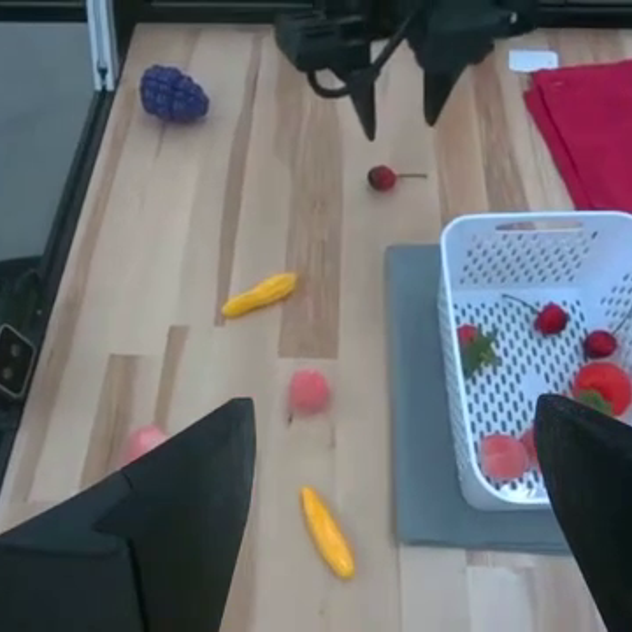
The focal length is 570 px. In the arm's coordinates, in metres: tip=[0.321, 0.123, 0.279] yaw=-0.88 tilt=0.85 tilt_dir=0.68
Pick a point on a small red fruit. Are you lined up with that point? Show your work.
Small red fruit: pixel (553, 318)
Where the gripper would land if it went straight down: (354, 561)
Error right in the picture ~ 0.154 m
Error up in the picture ~ 0.170 m
Picture right, in the arm's axes = (cos(yaw), sin(yaw)) = (cos(-0.88), sin(-0.88)) = (0.637, -0.771)
Picture up, in the arm's axes = (-sin(yaw), cos(yaw)) = (0.771, 0.637)
Move = error right * picture right + error up * picture up = 0.154 * (0.637, -0.771) + 0.170 * (0.771, 0.637) = (0.229, -0.010) m
Target = tip + move = (0.321, 0.123) + (0.229, -0.010) = (0.550, 0.113) m
Distance to move = sqrt(0.229**2 + (-0.010)**2) = 0.229 m
Lined up (within 0.02 m)? 0.229 >= 0.02, so no
